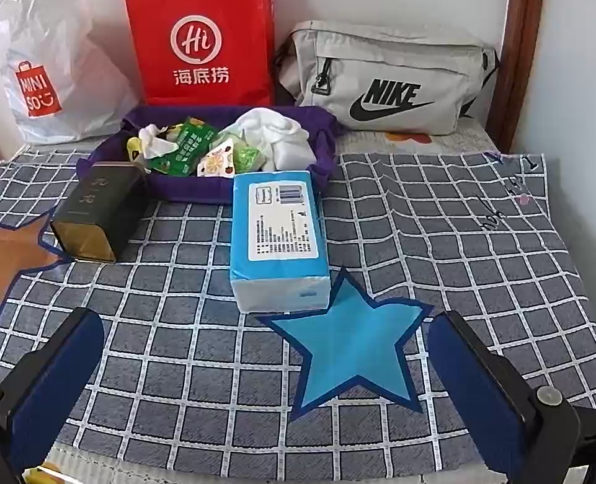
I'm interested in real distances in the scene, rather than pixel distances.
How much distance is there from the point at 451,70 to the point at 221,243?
18.37 inches

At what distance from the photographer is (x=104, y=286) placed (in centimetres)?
38.2

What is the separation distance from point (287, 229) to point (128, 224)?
0.652 ft

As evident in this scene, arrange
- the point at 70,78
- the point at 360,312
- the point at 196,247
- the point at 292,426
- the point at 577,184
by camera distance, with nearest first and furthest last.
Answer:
the point at 292,426
the point at 360,312
the point at 196,247
the point at 70,78
the point at 577,184

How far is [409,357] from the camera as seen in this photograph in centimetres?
33.3

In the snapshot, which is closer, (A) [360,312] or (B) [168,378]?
(B) [168,378]

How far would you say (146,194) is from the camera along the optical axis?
463 mm

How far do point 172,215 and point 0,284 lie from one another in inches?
9.69

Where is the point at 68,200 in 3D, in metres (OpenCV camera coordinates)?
(-0.271, -0.044, 0.394)

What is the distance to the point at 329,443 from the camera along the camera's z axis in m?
0.279

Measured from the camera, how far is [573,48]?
0.468 m

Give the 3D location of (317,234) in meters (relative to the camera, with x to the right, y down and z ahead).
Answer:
(0.019, -0.007, 0.371)

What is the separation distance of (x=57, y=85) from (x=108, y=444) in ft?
1.737

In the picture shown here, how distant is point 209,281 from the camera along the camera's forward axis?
40.0cm

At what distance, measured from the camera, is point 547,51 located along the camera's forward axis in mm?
546

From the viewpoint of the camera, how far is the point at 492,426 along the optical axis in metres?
0.074

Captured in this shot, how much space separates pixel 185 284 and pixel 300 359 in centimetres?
15.0

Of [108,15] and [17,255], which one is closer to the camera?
[17,255]

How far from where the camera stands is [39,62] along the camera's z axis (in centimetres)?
45.2

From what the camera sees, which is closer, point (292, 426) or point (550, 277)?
point (292, 426)

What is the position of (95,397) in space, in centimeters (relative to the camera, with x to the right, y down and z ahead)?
(-17.9, 14.8, 29.4)

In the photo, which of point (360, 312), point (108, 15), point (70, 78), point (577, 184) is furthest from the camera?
point (108, 15)

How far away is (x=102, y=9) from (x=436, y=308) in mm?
764
